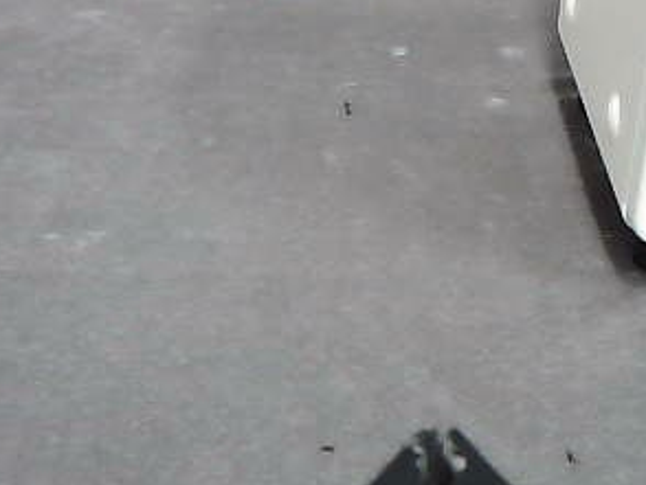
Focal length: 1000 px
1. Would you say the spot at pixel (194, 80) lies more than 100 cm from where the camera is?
no
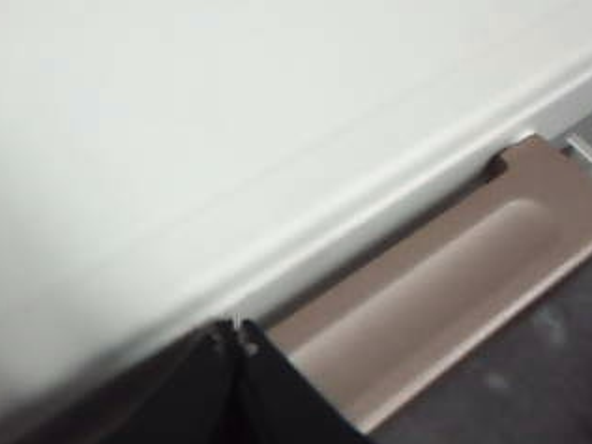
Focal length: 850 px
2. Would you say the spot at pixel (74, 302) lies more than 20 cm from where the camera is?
no
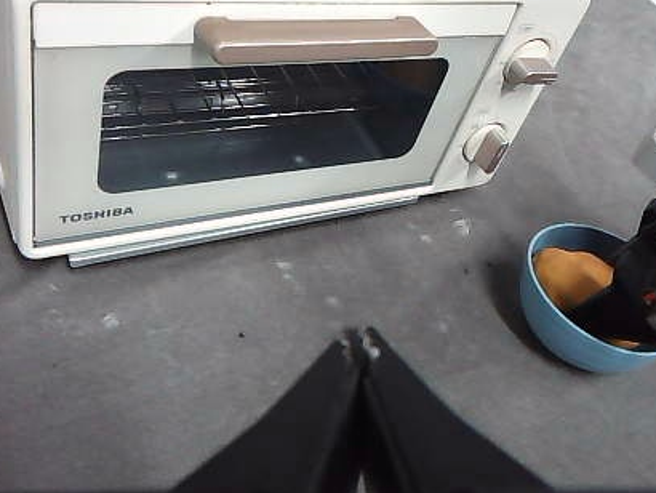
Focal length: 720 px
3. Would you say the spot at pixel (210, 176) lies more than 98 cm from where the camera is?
no
